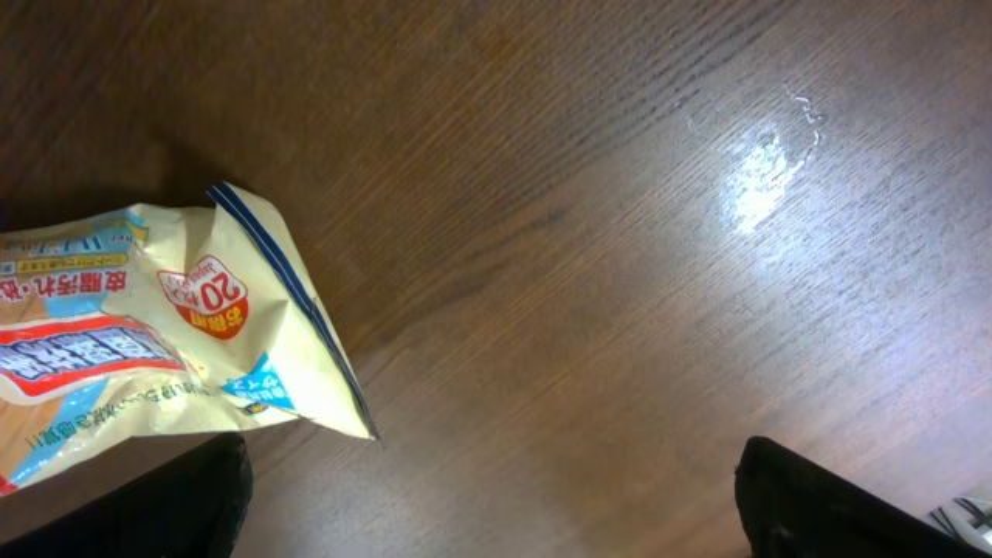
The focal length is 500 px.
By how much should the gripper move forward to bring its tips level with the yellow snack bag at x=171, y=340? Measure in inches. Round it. 4 in
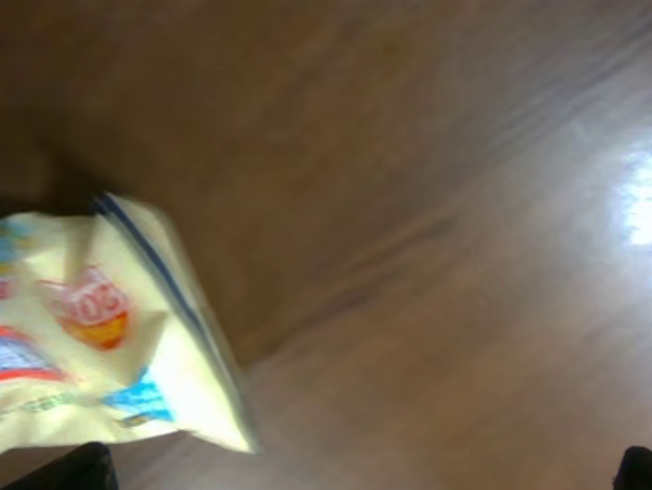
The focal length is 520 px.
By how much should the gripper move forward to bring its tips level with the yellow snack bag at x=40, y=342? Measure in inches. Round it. 4 in
